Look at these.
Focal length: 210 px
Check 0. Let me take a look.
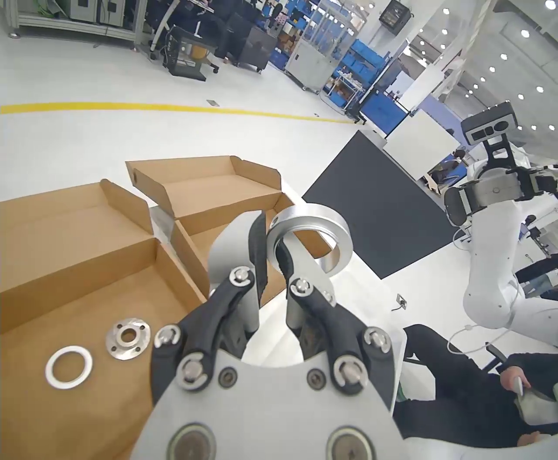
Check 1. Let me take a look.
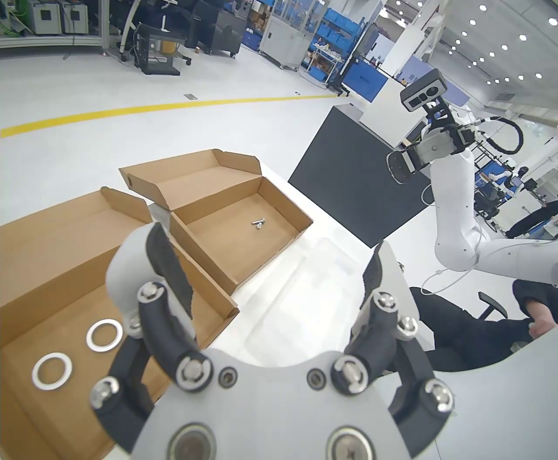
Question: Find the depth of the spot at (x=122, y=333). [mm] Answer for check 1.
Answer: 321 mm.

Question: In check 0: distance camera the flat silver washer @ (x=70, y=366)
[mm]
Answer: 237 mm.

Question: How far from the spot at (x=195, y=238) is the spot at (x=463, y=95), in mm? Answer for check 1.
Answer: 7859 mm.

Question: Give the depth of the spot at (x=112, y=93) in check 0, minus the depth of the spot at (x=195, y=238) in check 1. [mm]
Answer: 1189 mm.

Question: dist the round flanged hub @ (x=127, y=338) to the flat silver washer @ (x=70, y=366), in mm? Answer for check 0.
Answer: 70 mm.

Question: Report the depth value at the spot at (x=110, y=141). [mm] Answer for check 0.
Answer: 1337 mm.

